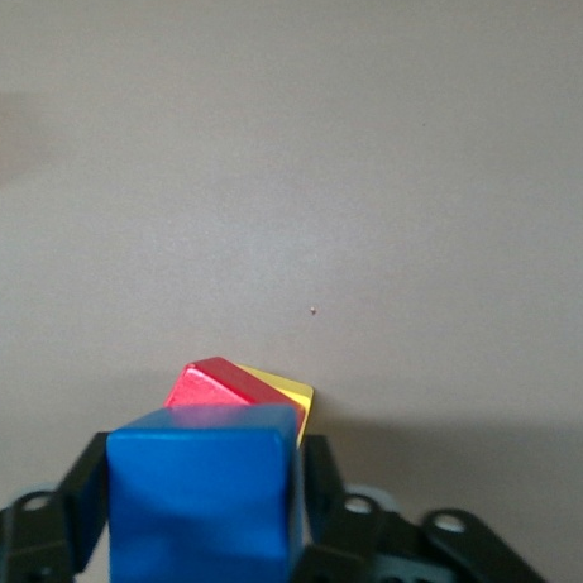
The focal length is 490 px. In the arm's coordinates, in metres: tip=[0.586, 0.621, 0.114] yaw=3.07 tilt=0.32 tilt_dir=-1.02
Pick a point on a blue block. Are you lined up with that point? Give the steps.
Blue block: pixel (204, 495)
Spot straight below the gripper: (215, 459)
Error right in the image ≈ 0.004 m
Error up in the image ≈ -0.003 m
Image right, in the arm's axes = (cos(yaw), sin(yaw)) = (cos(3.07), sin(3.07)) = (-0.997, 0.072)
Image up, in the arm's axes = (-sin(yaw), cos(yaw)) = (-0.072, -0.997)
Move = error right * image right + error up * image up = 0.004 * (-0.997, 0.072) + (-0.003) * (-0.072, -0.997) = (-0.004, 0.003) m
New position = tip + move = (0.586, 0.621) + (-0.004, 0.003) = (0.582, 0.624) m
Length of the move = sqrt((-0.004)^2 + 0.003^2) = 0.005 m
Lined up (within 0.02 m)? 0.005 < 0.02, so yes
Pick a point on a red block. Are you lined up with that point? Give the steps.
Red block: pixel (214, 386)
Spot straight below the gripper: (215, 459)
Error right in the image ≈ -0.006 m
Error up in the image ≈ 0.023 m
Image right, in the arm's axes = (cos(yaw), sin(yaw)) = (cos(3.07), sin(3.07)) = (-0.997, 0.072)
Image up, in the arm's axes = (-sin(yaw), cos(yaw)) = (-0.072, -0.997)
Move = error right * image right + error up * image up = -0.006 * (-0.997, 0.072) + 0.023 * (-0.072, -0.997) = (0.004, -0.023) m
New position = tip + move = (0.586, 0.621) + (0.004, -0.023) = (0.590, 0.598) m
Length of the move = sqrt(0.004^2 + (-0.023)^2) = 0.023 m
Lined up (within 0.02 m)? 0.023 >= 0.02, so no
